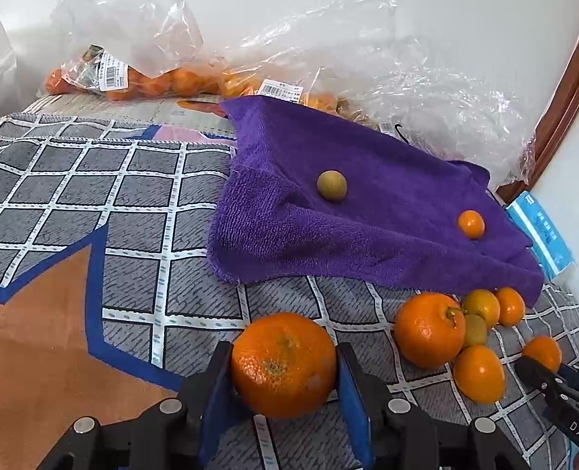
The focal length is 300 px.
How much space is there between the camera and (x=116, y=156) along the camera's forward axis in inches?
7.79

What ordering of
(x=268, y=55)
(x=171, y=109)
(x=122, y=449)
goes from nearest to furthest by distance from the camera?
(x=122, y=449)
(x=171, y=109)
(x=268, y=55)

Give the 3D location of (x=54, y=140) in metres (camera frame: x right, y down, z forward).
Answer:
(-0.197, -0.090, 0.185)

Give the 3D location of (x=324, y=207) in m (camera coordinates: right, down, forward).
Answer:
(0.025, -0.020, 0.214)

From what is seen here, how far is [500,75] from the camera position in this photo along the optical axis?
1.443 feet

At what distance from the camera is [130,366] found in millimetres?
98

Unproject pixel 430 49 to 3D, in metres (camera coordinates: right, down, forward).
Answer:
(0.250, -0.342, 0.413)

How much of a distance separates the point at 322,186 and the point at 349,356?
0.496 ft

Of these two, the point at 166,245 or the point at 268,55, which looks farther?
the point at 268,55

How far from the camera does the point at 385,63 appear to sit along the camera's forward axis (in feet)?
1.245

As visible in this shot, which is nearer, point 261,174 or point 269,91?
point 261,174

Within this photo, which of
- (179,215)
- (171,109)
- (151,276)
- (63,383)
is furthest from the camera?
(171,109)

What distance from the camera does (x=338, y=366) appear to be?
0.099 m

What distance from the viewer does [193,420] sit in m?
0.064

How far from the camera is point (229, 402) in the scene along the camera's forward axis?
9.8 cm

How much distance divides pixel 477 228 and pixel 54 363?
36.3 cm

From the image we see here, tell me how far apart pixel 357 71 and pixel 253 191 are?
1.148ft

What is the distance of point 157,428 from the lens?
0.057 m

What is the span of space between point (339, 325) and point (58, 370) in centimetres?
13.7

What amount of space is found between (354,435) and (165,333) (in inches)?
3.40

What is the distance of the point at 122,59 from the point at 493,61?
2.084 feet

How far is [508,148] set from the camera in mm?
465

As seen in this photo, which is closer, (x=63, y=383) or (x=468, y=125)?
(x=63, y=383)
